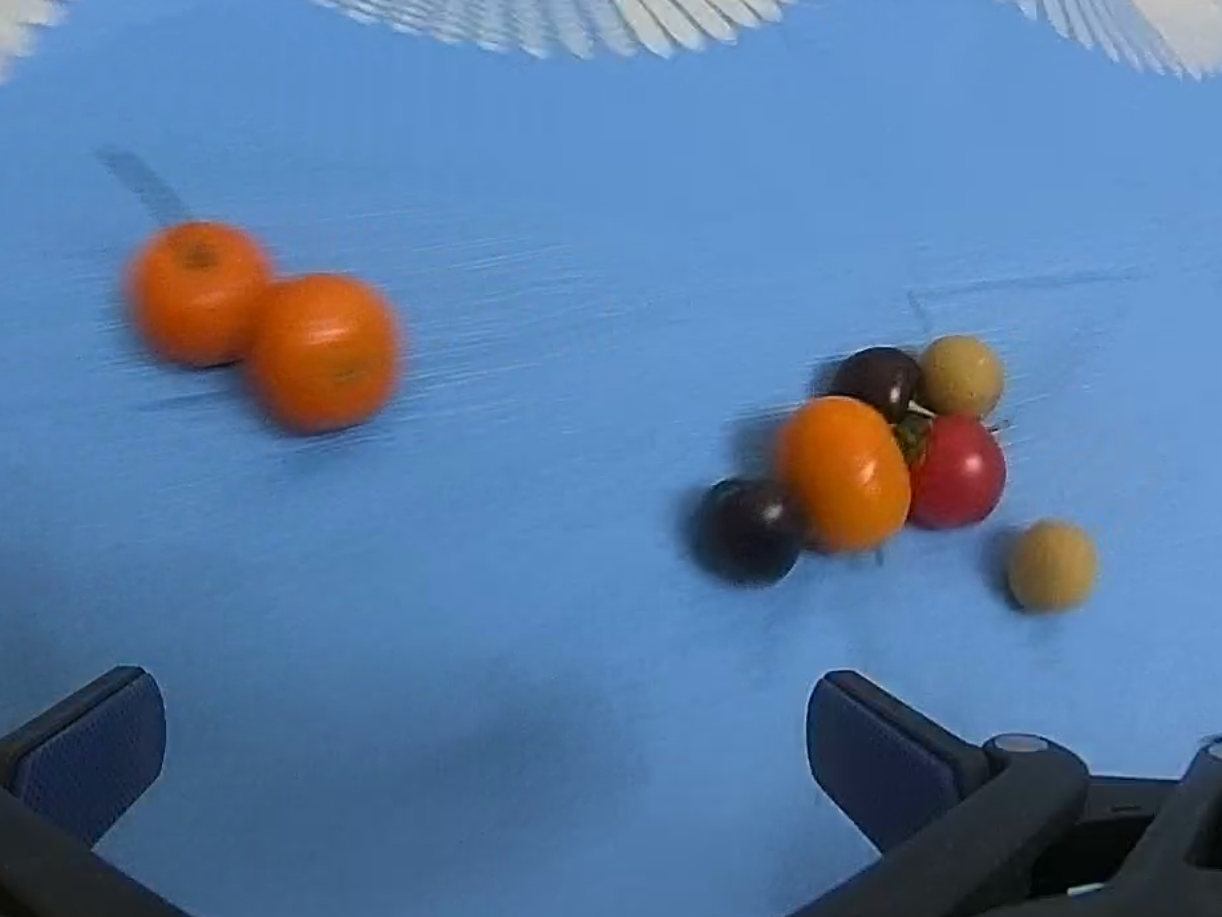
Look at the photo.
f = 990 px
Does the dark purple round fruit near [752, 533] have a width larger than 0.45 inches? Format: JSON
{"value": true}

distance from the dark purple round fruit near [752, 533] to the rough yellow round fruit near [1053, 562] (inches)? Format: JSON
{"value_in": 3.5}

